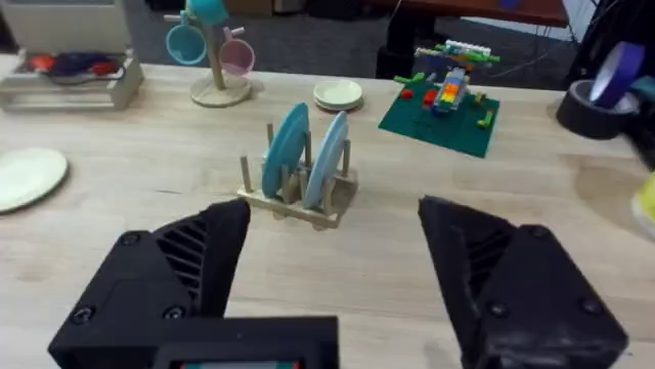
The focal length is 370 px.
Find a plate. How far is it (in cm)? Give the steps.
Position in the image: (331, 149)
Edge pixels: (310, 207), (344, 112)
Size in the image = sqrt((344 - 310)^2 + (207 - 112)^2) = 101 px
True size ≈ 11.0 cm
Distance from the camera = focal length * true size / size in the image = 370 * 11.0 / 101 = 40.3 cm
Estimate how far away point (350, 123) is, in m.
0.582
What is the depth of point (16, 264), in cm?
39.0
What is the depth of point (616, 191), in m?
0.489
